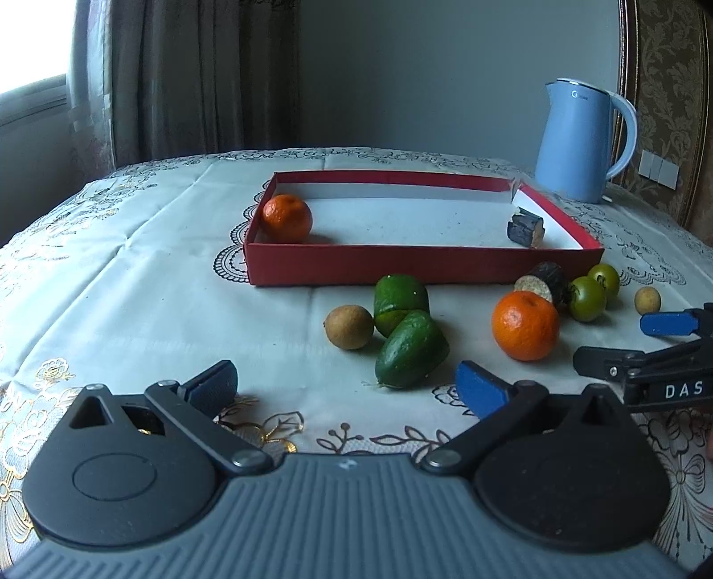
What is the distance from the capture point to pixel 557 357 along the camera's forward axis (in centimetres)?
17.9

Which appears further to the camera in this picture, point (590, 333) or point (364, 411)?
point (590, 333)

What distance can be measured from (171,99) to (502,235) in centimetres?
83.5

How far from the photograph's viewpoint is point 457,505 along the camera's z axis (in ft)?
0.153

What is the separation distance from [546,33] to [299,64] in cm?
99.5

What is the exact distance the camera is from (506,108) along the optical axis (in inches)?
40.17

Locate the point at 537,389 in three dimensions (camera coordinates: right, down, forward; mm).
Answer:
(58, 33, 87)

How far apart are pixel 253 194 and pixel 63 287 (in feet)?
0.851

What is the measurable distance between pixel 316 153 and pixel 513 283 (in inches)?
18.51

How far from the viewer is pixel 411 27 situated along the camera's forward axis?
0.966m

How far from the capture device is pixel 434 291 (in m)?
0.235

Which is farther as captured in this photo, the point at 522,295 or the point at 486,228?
the point at 486,228

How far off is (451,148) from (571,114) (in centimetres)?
75.3

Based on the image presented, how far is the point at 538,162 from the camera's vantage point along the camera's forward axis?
0.554m

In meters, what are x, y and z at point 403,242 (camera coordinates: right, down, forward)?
(0.050, -0.037, 0.297)

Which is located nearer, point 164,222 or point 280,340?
point 280,340

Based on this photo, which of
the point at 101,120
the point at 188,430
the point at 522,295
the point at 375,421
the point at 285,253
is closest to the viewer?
the point at 188,430

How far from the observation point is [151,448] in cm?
5.7

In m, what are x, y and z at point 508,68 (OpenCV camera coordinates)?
(0.594, -0.797, 0.938)

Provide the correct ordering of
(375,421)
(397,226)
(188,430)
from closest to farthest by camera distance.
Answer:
(188,430)
(375,421)
(397,226)

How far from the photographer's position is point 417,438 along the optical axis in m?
0.136

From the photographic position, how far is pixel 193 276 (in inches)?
9.49

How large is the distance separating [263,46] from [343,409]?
4.221 feet
